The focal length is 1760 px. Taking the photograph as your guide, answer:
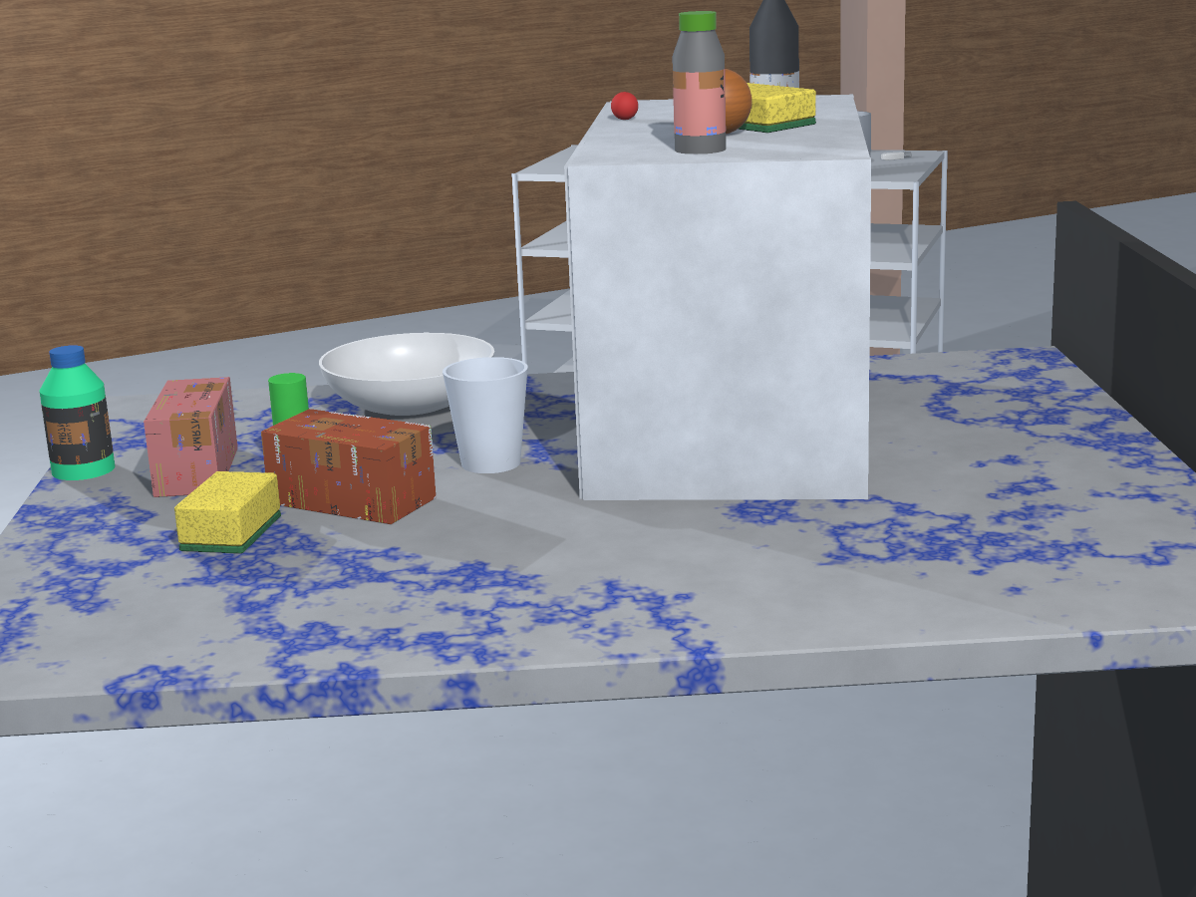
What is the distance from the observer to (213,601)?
1331 mm

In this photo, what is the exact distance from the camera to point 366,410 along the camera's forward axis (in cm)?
177.4

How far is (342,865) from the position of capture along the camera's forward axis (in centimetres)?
231.5

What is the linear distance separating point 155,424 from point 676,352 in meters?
0.459

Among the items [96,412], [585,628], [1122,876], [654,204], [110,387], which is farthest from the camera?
[110,387]

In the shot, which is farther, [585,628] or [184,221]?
[184,221]

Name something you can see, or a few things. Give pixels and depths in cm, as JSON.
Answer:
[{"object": "bottle", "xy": [76, 418], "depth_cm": 158.9}, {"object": "bowl", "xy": [399, 365], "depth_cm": 184.6}]

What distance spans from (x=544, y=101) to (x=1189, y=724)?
3.807 metres

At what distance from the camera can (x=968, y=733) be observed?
2.586 metres

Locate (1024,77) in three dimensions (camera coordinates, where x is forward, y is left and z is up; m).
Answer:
(5.808, -1.402, 1.222)

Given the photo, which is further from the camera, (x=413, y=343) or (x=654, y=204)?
(x=413, y=343)

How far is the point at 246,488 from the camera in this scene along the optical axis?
1.450m

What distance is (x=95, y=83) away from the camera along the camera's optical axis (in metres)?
4.532

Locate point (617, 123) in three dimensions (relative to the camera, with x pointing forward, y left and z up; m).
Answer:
(1.625, -0.018, 0.300)

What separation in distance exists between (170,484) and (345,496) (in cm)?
17.8

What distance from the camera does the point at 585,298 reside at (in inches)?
56.95

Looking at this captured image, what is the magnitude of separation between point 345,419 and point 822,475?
413 millimetres

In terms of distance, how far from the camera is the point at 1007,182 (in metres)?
5.897
